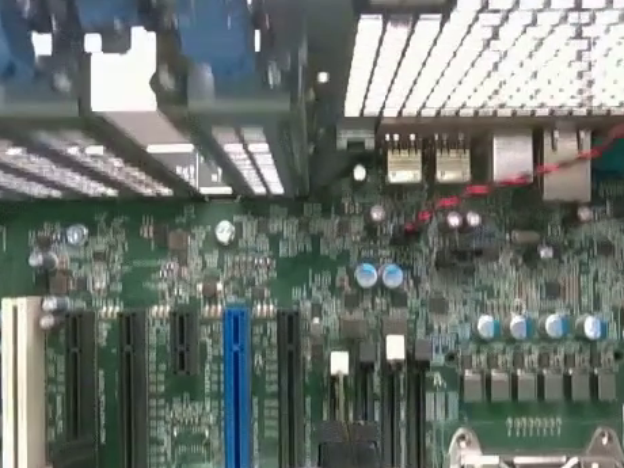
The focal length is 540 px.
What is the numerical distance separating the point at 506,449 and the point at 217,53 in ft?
0.600

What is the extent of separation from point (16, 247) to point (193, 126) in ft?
0.439

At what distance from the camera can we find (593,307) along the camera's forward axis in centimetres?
20.7

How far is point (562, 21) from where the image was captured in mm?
110

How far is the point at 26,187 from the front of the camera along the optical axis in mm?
184

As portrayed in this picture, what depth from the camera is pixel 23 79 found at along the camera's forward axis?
10.1 centimetres

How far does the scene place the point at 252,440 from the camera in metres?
0.204

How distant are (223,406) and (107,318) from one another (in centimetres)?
5.7

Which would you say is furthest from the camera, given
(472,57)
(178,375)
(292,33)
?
(178,375)

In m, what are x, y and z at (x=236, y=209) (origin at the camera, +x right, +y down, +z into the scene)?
(-0.030, -0.009, 0.212)

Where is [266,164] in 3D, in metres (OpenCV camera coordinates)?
(-0.013, -0.019, 0.154)

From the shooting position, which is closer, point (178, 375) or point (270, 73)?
point (270, 73)

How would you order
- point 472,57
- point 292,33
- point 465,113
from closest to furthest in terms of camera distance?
point 292,33 → point 472,57 → point 465,113

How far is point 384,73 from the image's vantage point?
139 mm

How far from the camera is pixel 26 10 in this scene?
0.269ft

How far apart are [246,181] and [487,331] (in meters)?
0.106

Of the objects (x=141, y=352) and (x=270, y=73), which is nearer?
(x=270, y=73)

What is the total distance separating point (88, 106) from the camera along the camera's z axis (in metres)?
0.106

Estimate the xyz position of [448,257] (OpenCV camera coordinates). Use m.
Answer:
(0.053, 0.009, 0.207)

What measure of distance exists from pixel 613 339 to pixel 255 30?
18.9 centimetres

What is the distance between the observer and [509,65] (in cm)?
13.5

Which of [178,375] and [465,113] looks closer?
[465,113]

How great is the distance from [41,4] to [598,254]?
20.4 centimetres
